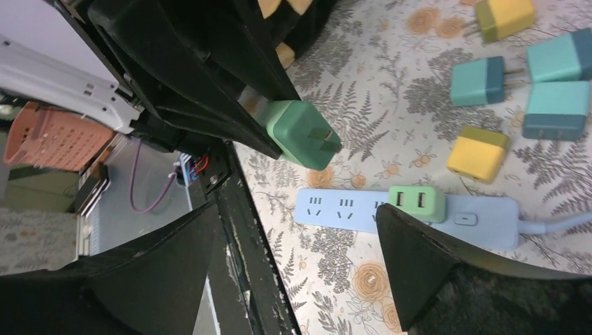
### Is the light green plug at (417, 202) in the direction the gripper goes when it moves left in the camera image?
no

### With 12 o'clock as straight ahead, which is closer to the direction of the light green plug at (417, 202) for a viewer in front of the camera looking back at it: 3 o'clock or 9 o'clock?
9 o'clock

